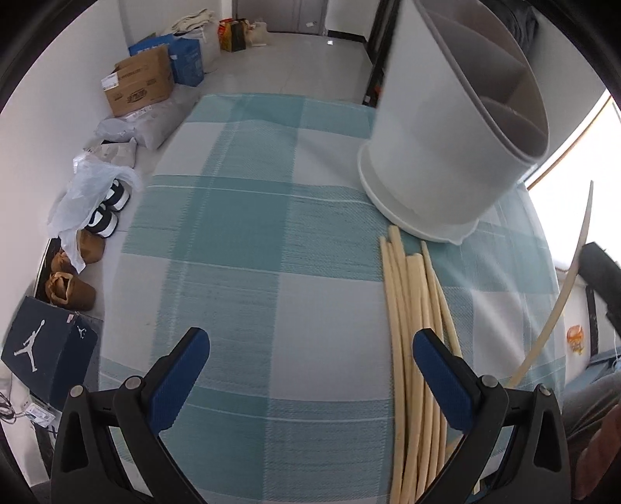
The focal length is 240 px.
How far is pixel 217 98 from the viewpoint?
0.682 ft

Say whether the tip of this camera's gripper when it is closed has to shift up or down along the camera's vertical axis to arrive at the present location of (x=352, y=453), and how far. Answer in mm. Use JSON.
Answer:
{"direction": "down", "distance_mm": 75}

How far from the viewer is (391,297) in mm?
144

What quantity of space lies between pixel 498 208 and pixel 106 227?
885 mm

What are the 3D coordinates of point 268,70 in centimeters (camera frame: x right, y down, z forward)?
(-23.2, -108.6, 99.4)

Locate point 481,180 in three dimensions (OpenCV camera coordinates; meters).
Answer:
(0.089, -0.044, 0.095)

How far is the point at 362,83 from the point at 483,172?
1361 millimetres

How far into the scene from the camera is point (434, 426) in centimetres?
11.0

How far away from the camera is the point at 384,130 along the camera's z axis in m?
0.12

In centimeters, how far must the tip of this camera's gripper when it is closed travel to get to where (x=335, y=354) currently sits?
2.2

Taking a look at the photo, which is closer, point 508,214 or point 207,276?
point 207,276

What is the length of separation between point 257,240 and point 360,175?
8.9 centimetres

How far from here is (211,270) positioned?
0.453ft

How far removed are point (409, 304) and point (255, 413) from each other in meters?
0.11

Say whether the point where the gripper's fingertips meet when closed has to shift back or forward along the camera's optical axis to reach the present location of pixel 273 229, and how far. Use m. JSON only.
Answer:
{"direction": "forward", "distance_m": 0.023}

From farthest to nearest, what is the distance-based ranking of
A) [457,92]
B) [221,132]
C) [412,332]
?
[221,132] > [412,332] > [457,92]

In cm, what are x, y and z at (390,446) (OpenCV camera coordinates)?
(4.9, 11.1, 10.8)

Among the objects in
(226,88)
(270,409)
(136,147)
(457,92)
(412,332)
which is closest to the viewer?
(457,92)

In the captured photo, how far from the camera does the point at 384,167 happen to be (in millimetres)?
139

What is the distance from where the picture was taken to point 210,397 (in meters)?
0.11

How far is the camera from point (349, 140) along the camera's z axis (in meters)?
0.20

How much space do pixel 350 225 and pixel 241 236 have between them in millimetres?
74

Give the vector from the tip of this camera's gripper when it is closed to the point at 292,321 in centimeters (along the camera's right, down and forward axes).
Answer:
(-1.0, -0.2, 0.3)

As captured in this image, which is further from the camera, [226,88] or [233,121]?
[226,88]

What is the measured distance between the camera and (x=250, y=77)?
0.94 m

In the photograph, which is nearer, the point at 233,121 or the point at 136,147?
the point at 233,121

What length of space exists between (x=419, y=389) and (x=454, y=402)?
6.6 centimetres
